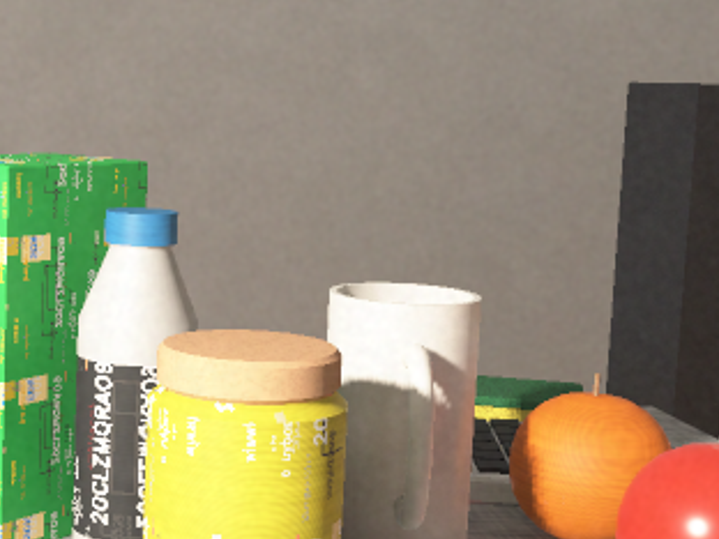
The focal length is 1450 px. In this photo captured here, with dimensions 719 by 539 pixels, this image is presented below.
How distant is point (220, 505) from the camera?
49.0 centimetres

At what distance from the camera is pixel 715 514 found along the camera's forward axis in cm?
54.7

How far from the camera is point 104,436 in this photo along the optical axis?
58.2 cm

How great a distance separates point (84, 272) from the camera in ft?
2.05

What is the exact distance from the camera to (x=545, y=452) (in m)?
0.65

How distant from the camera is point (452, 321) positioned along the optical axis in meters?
0.61
